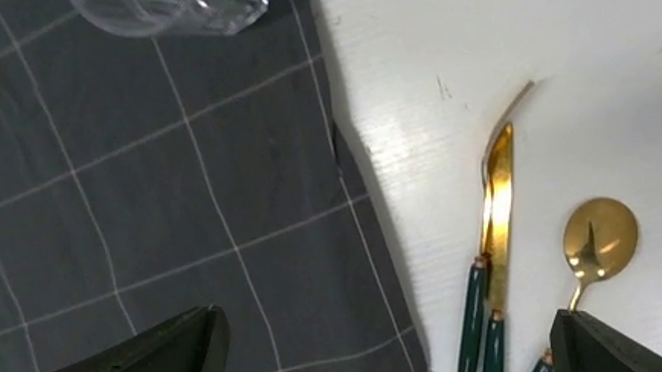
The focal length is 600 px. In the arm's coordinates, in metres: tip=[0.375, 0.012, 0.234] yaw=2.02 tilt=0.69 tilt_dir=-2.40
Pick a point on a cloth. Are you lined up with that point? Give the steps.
Cloth: at (107, 185)
Spot straight below the gripper: (487, 202)
Error right in the picture ≈ -0.257 m
Error up in the picture ≈ 0.004 m
Picture right, in the arm's axes = (cos(yaw), sin(yaw)) = (cos(2.02), sin(2.02)) = (-0.434, 0.901)
Picture up, in the arm's axes = (-sin(yaw), cos(yaw)) = (-0.901, -0.434)
Move = error right * picture right + error up * picture up = -0.257 * (-0.434, 0.901) + 0.004 * (-0.901, -0.434) = (0.108, -0.233) m
Goal = tip + move = (0.375, 0.012) + (0.108, -0.233) = (0.483, -0.221) m
Length of the move = sqrt(0.108^2 + (-0.233)^2) = 0.257 m
Lined up (within 0.02 m)? 0.257 >= 0.02, so no
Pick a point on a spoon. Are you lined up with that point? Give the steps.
Spoon: at (601, 227)
Spot straight below the gripper: (487, 202)
Error right in the picture ≈ 0.066 m
Error up in the picture ≈ -0.012 m
Picture right, in the arm's axes = (cos(yaw), sin(yaw)) = (cos(2.02), sin(2.02)) = (-0.434, 0.901)
Picture up, in the arm's axes = (-sin(yaw), cos(yaw)) = (-0.901, -0.434)
Move = error right * picture right + error up * picture up = 0.066 * (-0.434, 0.901) + (-0.012) * (-0.901, -0.434) = (-0.018, 0.065) m
Goal = tip + move = (0.375, 0.012) + (-0.018, 0.065) = (0.357, 0.077) m
Length of the move = sqrt((-0.018)^2 + 0.065^2) = 0.067 m
Lined up (within 0.02 m)? 0.067 >= 0.02, so no
